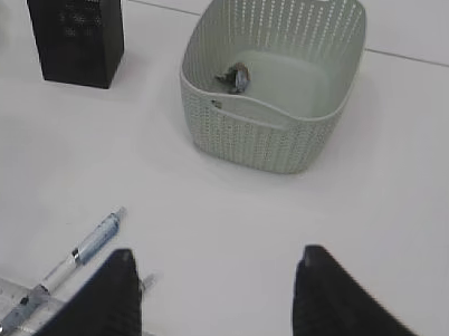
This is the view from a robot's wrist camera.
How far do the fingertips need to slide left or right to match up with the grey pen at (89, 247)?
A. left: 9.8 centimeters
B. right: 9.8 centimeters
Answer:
A. left: 9.8 centimeters
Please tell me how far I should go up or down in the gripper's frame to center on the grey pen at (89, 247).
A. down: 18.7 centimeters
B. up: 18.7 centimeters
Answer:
A. down: 18.7 centimeters
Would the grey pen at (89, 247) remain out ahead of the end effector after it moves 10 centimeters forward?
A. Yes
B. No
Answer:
A. Yes
